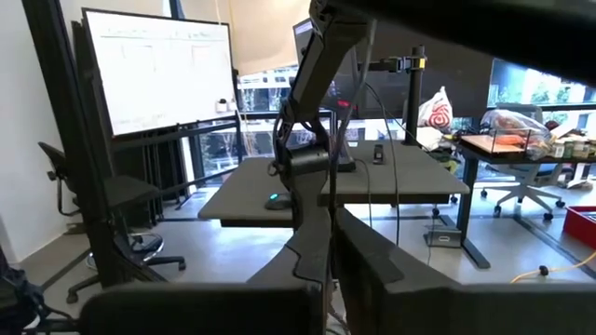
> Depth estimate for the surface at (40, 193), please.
231.1 centimetres, roughly.
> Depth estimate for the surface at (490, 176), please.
314.3 centimetres, roughly.
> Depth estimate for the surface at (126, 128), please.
231.9 centimetres, roughly.
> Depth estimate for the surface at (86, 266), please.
211.3 centimetres, roughly.
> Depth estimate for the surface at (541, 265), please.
205.2 centimetres, roughly.
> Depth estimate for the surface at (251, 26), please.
287.5 centimetres, roughly.
